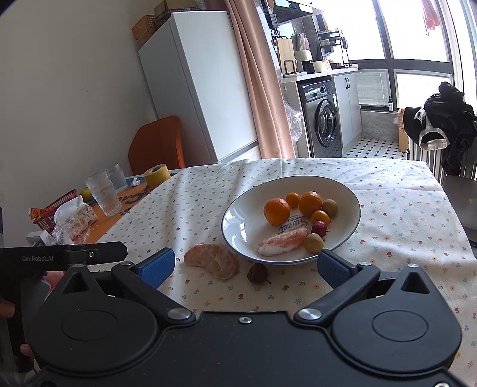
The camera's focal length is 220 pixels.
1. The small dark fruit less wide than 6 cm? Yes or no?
Yes
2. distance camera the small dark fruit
I'd estimate 26.1 cm.
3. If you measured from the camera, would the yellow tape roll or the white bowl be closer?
The white bowl, it seems.
